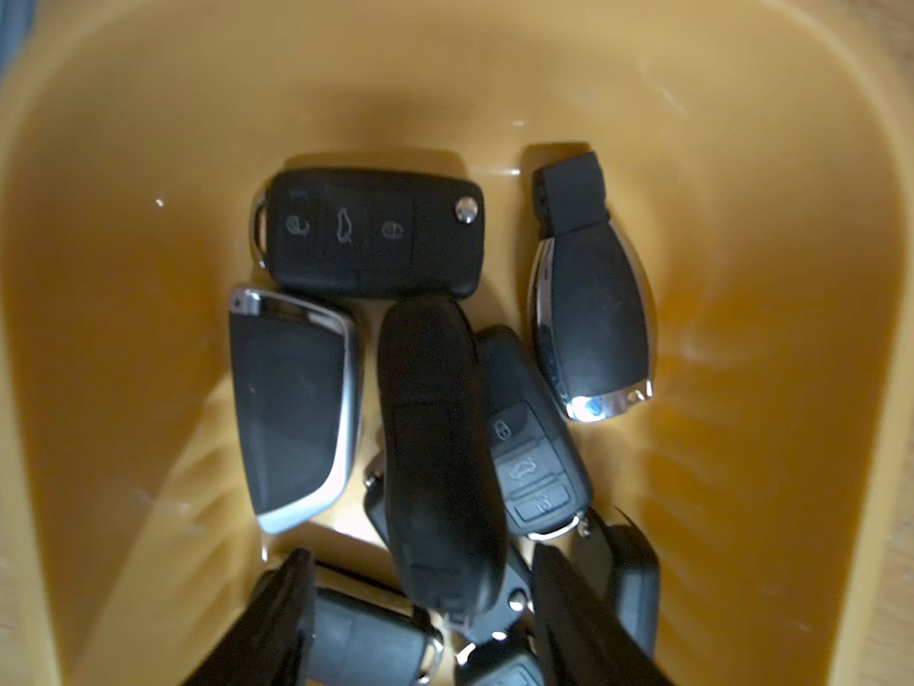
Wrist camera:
Question: Compared with the silver-edged fob @ (293, 410), which side edge of the frame is the long black car key @ (440, 445) closer to, right or left? Format: JSON
Answer: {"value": "right"}

Question: If the three-button flip key @ (371, 231) were mistakenly moved to exactly where the chrome-tipped fob @ (590, 309) is, would it shift to the left or right? Format: JSON
Answer: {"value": "right"}

Question: If the silver-edged fob @ (293, 410) is going to bump into the long black car key @ (440, 445) by moving sideways, it has to move which way in the picture, right or left? Format: JSON
Answer: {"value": "right"}

Question: Pushing the storage box @ (746, 297) from its right side in the image, would it travel toward the edge or the middle of the photo? Format: JSON
Answer: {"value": "the middle"}

